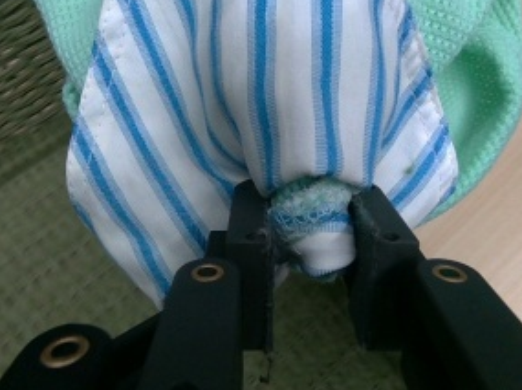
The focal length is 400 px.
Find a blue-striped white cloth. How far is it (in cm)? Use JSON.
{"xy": [259, 81], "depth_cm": 8.2}
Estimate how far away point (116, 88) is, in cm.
9.8
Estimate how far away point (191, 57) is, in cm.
9.6
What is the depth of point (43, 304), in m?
0.275
